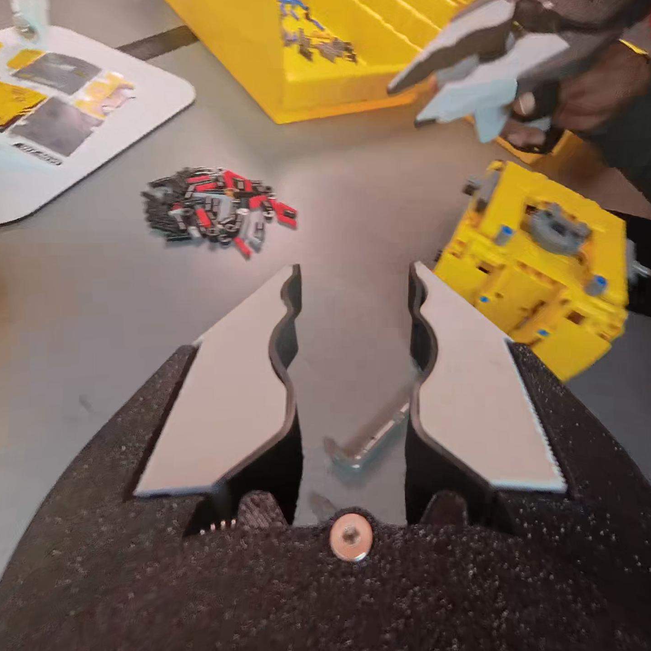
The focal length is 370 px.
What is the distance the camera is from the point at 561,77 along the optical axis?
20.7 cm

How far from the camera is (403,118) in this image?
1.319ft

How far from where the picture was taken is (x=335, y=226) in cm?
29.3

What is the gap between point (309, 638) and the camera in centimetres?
4.5

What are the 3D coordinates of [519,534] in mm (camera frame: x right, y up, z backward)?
(31, -32, -55)

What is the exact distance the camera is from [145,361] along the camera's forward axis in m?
0.214

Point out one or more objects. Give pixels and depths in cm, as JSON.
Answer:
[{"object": "grey table", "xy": [67, 341], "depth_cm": 21.3}, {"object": "yellow brick model", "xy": [534, 270], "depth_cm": 16.9}]

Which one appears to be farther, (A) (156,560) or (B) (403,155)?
(B) (403,155)

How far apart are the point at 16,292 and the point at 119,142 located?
142 mm

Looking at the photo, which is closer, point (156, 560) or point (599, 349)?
point (156, 560)

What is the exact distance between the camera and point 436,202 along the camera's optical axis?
332 mm

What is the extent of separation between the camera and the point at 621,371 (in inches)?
10.47

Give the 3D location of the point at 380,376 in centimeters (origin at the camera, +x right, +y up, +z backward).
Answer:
(3.8, -3.1, -23.2)

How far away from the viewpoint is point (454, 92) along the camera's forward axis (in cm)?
21.8

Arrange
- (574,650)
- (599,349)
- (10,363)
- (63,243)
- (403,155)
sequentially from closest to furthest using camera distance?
1. (574,650)
2. (599,349)
3. (10,363)
4. (63,243)
5. (403,155)

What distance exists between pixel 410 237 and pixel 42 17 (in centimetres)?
34.5

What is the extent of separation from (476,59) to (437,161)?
0.410ft

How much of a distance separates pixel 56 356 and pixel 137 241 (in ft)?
0.284
